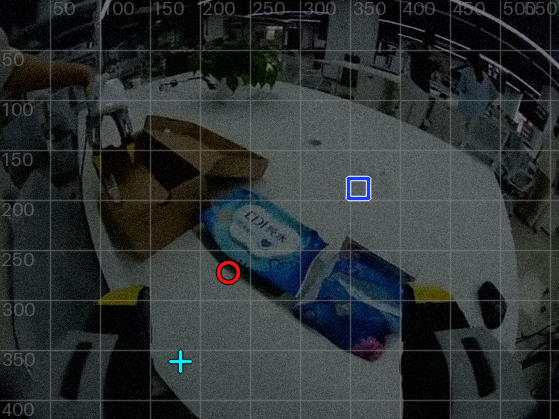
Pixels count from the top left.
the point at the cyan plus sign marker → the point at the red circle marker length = 150 mm
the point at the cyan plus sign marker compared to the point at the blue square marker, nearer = The point at the cyan plus sign marker
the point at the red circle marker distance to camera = 302 mm
